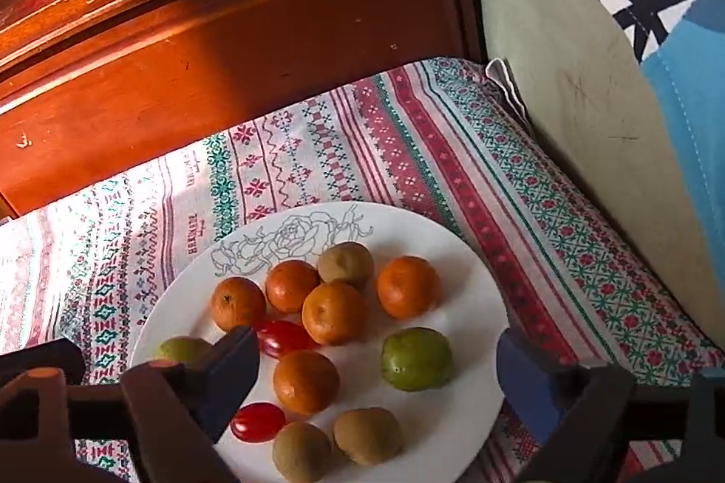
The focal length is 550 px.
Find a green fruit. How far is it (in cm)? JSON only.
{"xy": [417, 356], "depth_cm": 23.2}
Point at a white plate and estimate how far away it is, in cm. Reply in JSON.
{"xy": [446, 422], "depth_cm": 22.7}
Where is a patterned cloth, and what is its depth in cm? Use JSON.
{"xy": [426, 136], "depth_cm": 37.4}
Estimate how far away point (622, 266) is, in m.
0.257
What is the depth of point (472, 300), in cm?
26.7
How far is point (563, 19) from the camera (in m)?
0.276
